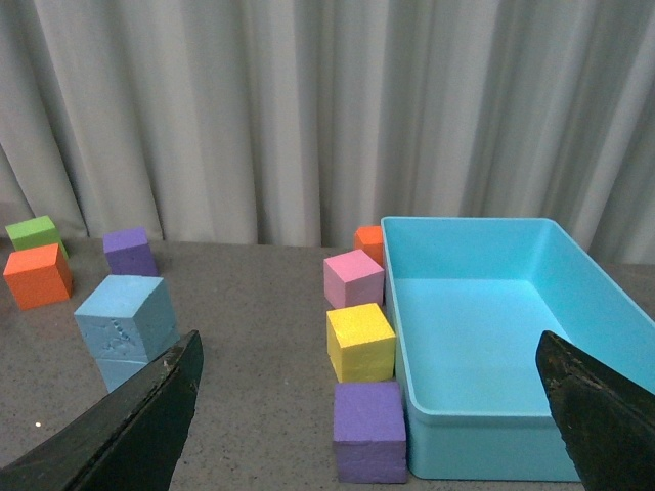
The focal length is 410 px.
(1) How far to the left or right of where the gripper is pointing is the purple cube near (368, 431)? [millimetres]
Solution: My estimate is 24 mm right.
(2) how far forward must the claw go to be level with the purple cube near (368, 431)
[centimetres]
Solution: The purple cube near (368, 431) is 13.2 cm ahead.
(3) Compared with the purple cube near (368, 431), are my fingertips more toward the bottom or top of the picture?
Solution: The fingertips are nearer the top of the picture than the purple cube near (368, 431).
